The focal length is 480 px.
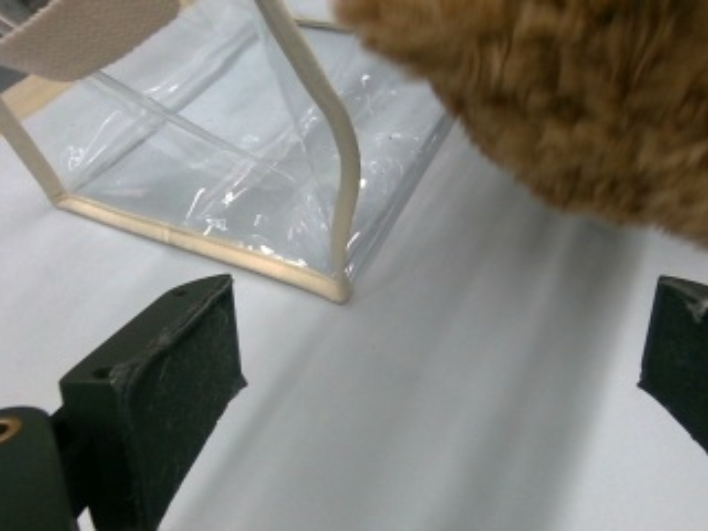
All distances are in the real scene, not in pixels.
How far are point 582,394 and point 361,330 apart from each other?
106 millimetres

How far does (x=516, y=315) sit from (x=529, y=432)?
0.188 ft

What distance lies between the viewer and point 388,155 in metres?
0.31

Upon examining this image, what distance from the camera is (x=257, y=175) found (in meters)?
0.31

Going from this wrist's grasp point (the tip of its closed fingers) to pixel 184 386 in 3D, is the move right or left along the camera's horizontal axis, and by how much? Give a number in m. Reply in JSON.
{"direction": "left", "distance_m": 0.044}

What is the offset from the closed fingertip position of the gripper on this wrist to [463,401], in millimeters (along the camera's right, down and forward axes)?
(29, 53, 97)

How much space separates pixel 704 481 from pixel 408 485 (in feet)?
0.39

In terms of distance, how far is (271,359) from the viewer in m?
0.23

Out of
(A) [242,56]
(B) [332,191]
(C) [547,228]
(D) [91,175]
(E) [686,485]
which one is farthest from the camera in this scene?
(A) [242,56]

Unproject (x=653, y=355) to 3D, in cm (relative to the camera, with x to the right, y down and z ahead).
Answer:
(5.2, 1.5, 7.8)

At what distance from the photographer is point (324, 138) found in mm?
324

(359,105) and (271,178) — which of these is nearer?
(271,178)

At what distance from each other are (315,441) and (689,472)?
153 millimetres

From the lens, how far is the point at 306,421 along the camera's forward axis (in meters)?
0.21

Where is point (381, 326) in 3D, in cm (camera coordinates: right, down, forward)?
(1.4, 3.0, 23.7)

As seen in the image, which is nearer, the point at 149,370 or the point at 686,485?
the point at 149,370

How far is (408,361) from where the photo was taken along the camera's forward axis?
224 mm

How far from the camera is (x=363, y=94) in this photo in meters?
0.35

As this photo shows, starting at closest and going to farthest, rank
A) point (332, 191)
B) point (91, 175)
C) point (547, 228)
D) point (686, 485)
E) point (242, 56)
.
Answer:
point (686, 485)
point (547, 228)
point (332, 191)
point (91, 175)
point (242, 56)

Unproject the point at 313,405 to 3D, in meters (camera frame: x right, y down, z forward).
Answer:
(-0.018, 0.063, 0.218)

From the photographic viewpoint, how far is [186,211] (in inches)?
11.74

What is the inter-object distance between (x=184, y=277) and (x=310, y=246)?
0.229ft

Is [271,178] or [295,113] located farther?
[295,113]

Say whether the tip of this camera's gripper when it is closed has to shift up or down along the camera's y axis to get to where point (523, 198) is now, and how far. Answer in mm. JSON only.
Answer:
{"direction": "up", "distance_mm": 47}

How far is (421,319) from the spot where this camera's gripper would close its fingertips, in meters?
0.13

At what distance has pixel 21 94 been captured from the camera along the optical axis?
0.40 m

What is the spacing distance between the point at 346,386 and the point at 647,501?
0.13 metres
